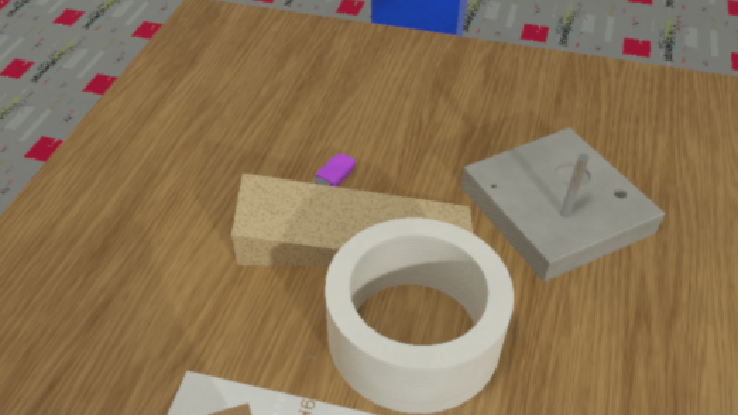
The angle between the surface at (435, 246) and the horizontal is 90°.
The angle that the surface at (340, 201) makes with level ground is 11°.
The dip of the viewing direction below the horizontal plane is 47°.
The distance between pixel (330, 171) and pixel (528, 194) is 13.8cm.
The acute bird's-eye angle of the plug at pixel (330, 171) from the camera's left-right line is 57°.
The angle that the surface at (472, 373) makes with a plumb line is 0°.
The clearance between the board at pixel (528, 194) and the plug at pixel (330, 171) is 7.8cm.
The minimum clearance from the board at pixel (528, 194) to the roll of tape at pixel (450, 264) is 4.2cm.
